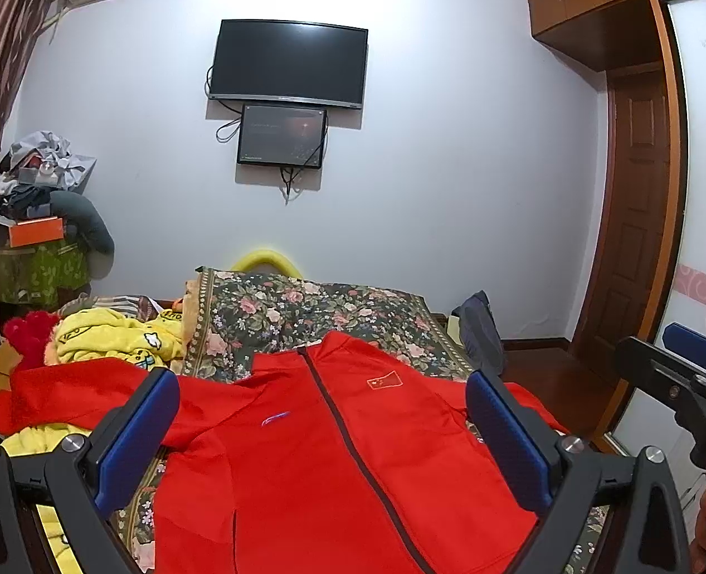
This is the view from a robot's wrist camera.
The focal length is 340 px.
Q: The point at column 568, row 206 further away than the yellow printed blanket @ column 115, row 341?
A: Yes.
